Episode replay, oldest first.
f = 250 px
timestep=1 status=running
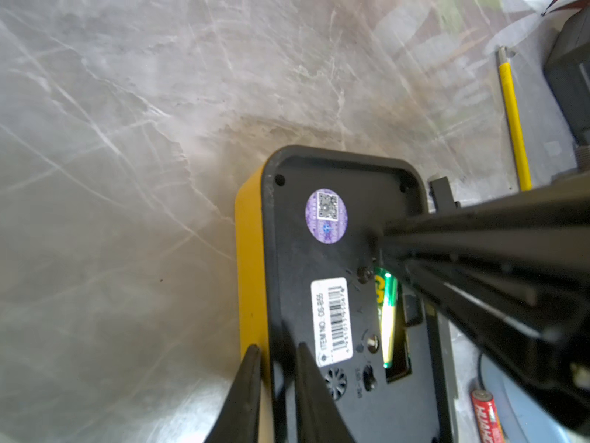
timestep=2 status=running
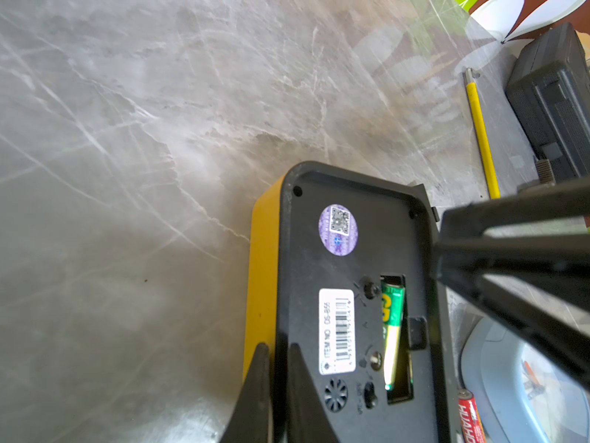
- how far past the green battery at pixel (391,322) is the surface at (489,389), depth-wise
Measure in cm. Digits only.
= 7.0
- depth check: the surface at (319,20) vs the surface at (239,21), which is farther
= surface at (319,20)
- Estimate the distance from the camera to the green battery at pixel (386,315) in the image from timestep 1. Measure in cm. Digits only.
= 12.5
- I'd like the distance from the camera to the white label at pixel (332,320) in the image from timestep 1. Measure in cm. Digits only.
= 10.9
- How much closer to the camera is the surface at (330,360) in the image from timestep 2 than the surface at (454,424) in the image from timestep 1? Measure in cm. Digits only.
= 2.8
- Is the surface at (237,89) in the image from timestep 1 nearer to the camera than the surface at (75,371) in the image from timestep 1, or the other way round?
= surface at (75,371) in the image from timestep 1
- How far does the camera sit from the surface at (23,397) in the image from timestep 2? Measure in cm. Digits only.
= 8.0
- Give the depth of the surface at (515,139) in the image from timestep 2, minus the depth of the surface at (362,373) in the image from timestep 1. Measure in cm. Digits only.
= 28.4
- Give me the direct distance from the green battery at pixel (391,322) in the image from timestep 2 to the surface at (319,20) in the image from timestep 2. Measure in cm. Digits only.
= 21.4
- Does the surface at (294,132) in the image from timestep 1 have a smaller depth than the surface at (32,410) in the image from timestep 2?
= no
